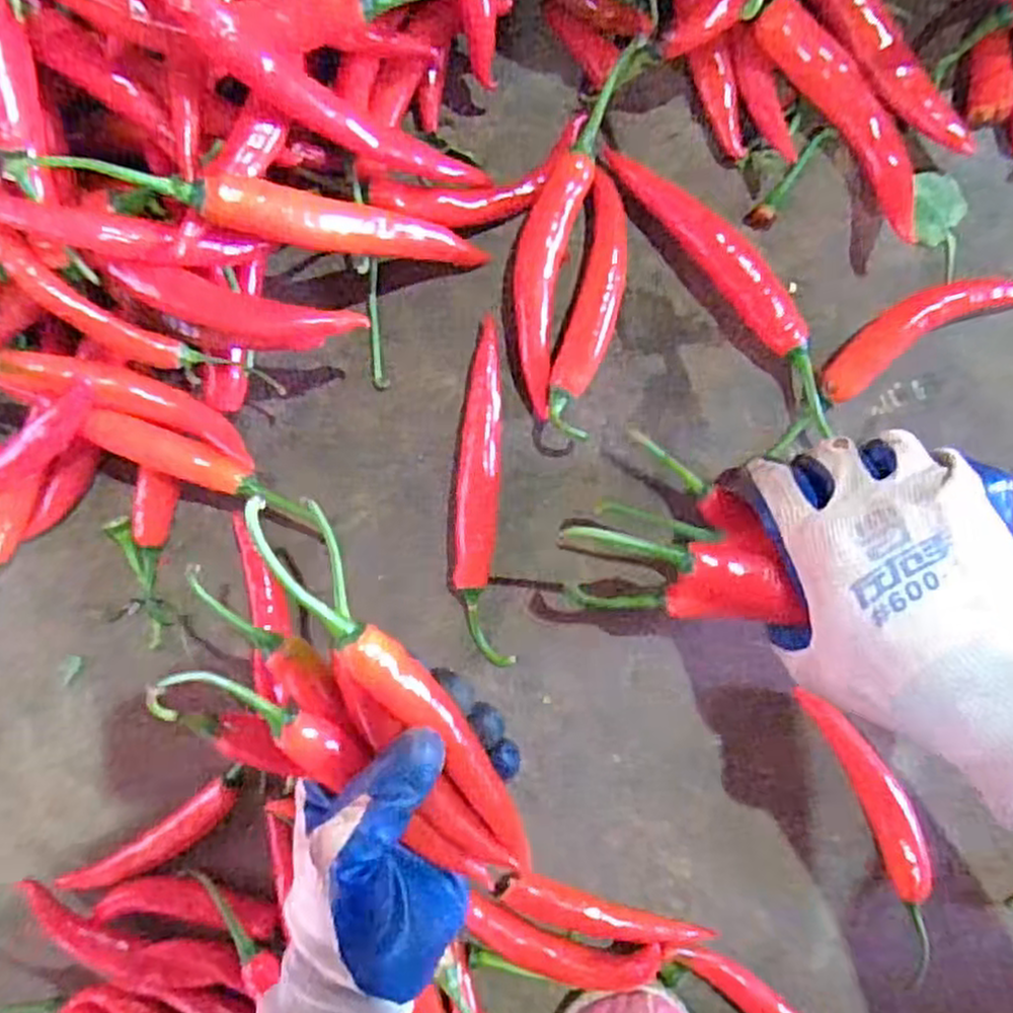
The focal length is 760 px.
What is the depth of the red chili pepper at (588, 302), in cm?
36.2
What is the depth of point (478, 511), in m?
0.367
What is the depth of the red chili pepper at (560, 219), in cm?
35.6
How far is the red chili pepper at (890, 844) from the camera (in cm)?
36.2
